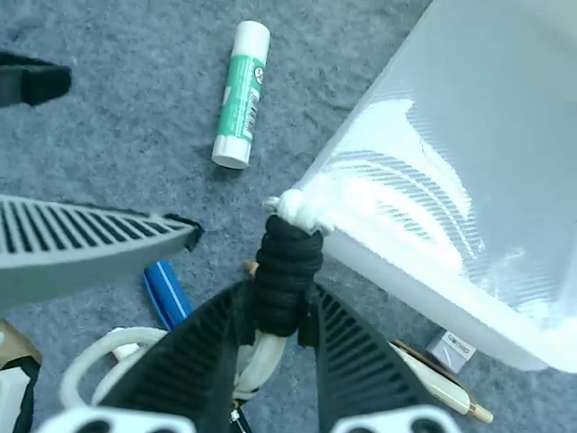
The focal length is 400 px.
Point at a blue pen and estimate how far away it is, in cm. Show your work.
Pixel: (171, 304)
Edge pixels: (152, 302), (180, 287)
Size in the image = √((180 - 152)² + (302 - 287)²) = 32 px
True size ≈ 1.6 cm
Depth = focal length · true size / size in the image = 400 · 1.6 / 32 = 20.0 cm
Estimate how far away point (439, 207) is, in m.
0.224
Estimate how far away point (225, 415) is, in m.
0.088
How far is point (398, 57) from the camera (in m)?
0.244
